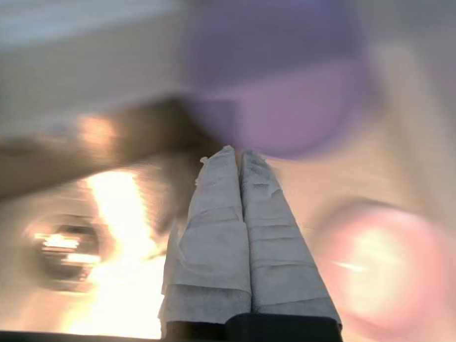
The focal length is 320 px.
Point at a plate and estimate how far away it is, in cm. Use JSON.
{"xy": [278, 93], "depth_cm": 35.4}
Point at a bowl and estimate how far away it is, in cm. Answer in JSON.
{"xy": [381, 272], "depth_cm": 33.7}
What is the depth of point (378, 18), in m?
0.346
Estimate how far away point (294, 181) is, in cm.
35.1
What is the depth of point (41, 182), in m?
0.480
